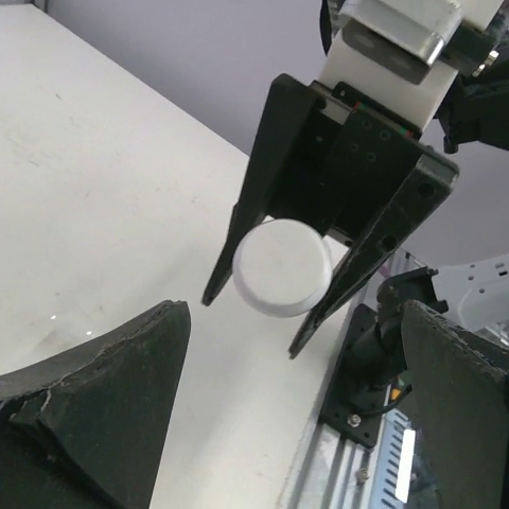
Set the gripper width for the ribbed white cap: how wide is it, in centimetres? No need to be exact. Just the number.
Answer:
5
What's the depth of the ribbed white cap in this frame, in centimetres? No need to be exact. Just the number.
Answer:
19
